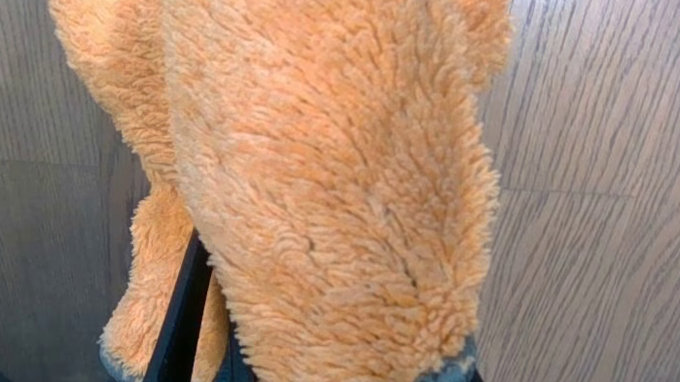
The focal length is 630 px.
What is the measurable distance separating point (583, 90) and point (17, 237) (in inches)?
15.29

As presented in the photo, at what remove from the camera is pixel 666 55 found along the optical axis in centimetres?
41.4

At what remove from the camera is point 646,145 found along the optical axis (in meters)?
0.431

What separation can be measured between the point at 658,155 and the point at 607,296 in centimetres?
10.3

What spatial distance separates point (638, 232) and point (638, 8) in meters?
0.143

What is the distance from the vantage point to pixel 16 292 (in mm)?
435

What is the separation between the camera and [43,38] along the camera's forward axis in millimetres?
371

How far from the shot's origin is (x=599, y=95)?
16.65 inches

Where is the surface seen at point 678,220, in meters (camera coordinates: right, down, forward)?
(0.216, 0.020, 0.445)

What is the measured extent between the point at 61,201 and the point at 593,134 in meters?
0.353

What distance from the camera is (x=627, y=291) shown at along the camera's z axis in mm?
464

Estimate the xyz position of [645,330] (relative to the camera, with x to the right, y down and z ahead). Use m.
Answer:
(0.212, 0.100, 0.475)

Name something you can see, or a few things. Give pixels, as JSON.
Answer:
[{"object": "tan cloth", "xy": [315, 150]}]

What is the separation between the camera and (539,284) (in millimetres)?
467

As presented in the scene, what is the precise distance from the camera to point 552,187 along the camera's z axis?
1.458 feet
